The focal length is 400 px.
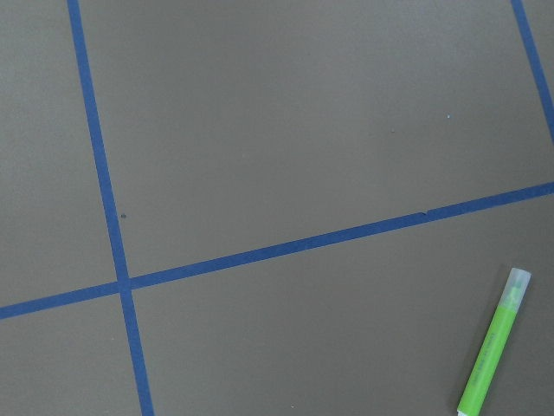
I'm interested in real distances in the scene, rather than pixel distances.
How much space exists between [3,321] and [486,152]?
45.2cm

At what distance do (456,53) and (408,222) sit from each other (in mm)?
163

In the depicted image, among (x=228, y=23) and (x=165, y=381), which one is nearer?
(x=165, y=381)

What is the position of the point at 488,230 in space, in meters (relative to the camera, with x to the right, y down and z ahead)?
(0.187, 0.019, 0.354)

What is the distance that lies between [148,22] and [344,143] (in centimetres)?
21.3

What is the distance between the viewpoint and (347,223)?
0.355 meters

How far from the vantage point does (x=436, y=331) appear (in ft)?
1.136

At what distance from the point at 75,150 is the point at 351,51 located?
0.874 feet

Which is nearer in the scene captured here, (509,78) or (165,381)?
(165,381)

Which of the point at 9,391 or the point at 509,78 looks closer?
the point at 9,391

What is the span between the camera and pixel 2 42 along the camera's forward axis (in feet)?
1.219

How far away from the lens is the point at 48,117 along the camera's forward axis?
1.195ft

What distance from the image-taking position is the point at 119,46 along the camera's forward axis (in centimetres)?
37.1

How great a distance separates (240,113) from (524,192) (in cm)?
26.4

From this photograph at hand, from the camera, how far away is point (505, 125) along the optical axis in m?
0.363

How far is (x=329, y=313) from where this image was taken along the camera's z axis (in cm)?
34.8

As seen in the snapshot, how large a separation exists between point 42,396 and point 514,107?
0.488 m

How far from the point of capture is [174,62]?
36.9 centimetres

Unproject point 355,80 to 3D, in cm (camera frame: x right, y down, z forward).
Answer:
(7.2, -11.8, 36.7)

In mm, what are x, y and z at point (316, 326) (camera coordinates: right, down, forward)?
(34, 101, 347)

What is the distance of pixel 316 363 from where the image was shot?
0.344 m
